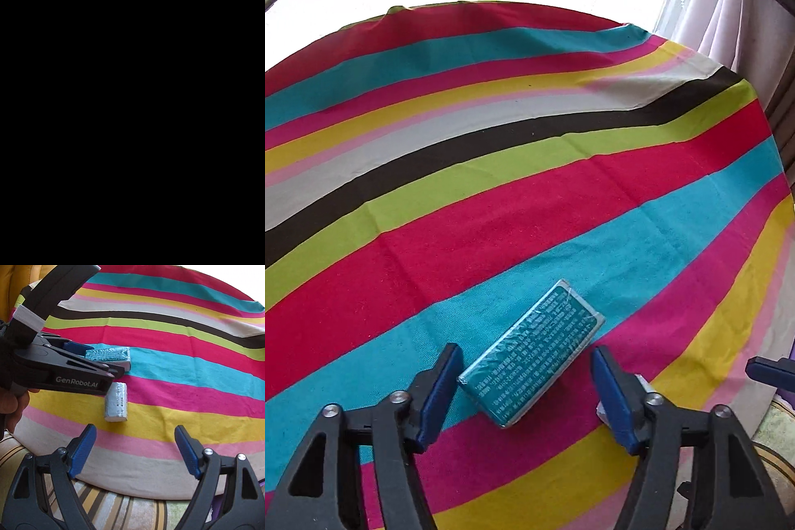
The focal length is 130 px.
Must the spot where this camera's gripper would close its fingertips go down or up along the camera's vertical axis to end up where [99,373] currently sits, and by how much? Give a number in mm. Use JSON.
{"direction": "up", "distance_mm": 50}

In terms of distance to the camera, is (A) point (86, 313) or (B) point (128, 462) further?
(A) point (86, 313)

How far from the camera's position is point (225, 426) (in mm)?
147

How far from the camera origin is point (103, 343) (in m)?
0.223

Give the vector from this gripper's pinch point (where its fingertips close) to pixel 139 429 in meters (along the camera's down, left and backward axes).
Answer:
(0.010, -0.005, -0.024)

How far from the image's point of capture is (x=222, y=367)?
195 millimetres

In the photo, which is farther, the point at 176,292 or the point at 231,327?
the point at 176,292

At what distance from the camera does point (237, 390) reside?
0.172m

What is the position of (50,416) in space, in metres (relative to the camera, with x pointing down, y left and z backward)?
(0.031, 0.127, -0.164)

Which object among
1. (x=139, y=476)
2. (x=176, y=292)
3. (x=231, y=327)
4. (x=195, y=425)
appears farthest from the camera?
(x=176, y=292)

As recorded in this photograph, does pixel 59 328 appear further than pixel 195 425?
Yes

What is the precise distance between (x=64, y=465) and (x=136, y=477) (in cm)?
9.8

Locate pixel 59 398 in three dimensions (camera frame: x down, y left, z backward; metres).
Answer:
(0.002, 0.117, -0.176)

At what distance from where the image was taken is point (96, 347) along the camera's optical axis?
0.217 meters

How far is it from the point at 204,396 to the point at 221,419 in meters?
0.046

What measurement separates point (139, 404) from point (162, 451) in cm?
6.8

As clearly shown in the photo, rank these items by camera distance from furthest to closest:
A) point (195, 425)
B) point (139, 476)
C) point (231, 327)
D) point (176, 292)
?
point (176, 292) → point (231, 327) → point (195, 425) → point (139, 476)

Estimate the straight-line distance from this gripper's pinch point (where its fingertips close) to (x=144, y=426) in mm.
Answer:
28

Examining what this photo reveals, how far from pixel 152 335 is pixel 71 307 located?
289mm

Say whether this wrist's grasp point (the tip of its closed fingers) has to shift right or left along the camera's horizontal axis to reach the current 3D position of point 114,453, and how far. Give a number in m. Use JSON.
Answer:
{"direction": "left", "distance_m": 0.027}

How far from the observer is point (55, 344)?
0.130m

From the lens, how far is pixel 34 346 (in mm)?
67

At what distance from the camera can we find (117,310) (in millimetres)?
286

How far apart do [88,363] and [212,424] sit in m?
0.174

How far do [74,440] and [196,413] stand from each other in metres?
0.153

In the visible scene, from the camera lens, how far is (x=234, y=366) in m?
0.196

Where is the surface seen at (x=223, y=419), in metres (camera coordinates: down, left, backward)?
(0.036, -0.138, -0.152)
